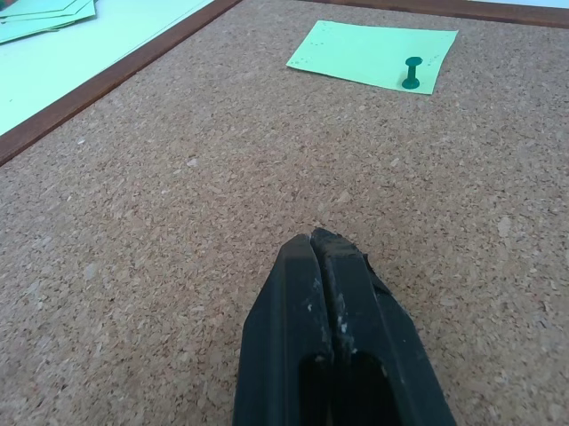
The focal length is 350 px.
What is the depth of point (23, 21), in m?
0.313
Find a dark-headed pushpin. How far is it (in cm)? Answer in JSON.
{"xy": [411, 73], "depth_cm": 15.3}
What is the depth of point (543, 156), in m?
0.123
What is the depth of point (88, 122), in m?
0.165
